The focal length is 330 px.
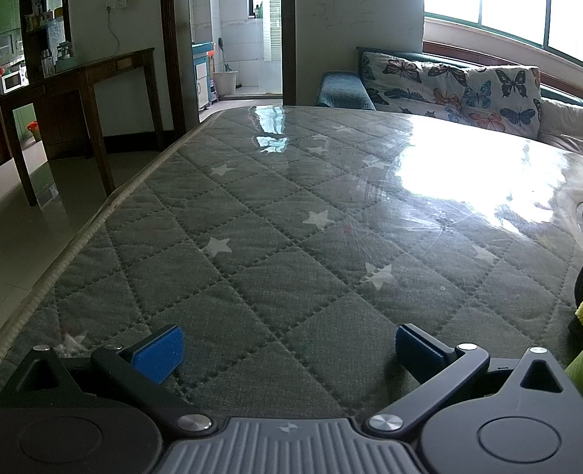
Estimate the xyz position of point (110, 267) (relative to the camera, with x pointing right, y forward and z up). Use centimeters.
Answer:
(-11.8, 19.3, -1.9)

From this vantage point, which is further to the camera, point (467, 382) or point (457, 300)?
point (457, 300)

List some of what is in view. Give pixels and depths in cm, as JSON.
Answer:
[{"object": "quilted grey table cover", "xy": [288, 246], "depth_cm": 20.9}]

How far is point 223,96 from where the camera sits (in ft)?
11.25

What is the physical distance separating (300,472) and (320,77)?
6.409 feet

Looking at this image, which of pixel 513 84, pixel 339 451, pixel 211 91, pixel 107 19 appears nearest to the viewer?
pixel 339 451

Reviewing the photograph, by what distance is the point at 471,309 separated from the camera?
0.16 meters

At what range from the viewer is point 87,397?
0.198 ft

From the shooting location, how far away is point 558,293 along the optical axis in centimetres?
16.5

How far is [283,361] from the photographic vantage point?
0.463 ft

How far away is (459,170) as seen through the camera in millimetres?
313

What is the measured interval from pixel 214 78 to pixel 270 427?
382.2 cm

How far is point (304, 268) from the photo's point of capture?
0.628 ft

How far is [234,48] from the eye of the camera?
3514mm

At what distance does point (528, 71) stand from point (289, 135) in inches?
73.48

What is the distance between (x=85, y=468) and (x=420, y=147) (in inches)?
15.85

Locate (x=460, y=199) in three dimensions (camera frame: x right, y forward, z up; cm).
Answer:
(14.7, 26.1, 3.3)

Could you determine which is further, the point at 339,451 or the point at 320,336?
the point at 320,336
